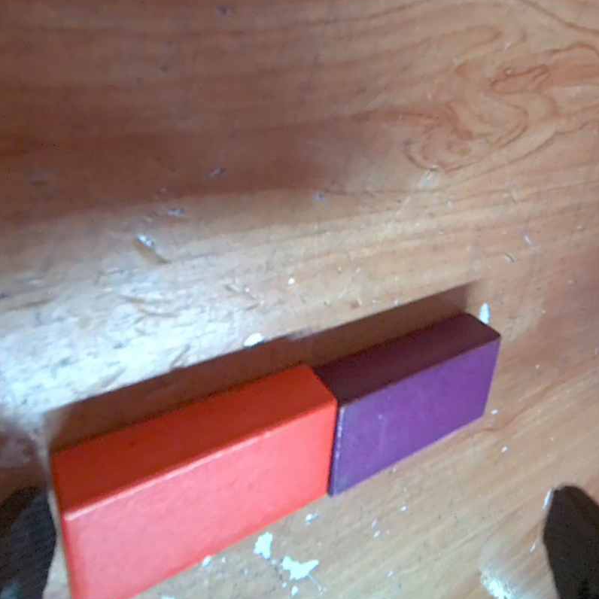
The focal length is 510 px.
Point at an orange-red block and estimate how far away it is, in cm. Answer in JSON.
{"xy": [175, 486], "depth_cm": 10.0}
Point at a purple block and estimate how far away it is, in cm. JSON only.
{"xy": [411, 388], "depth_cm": 13.2}
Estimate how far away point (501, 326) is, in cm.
17.5
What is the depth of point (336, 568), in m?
0.170
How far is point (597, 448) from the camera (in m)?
0.272
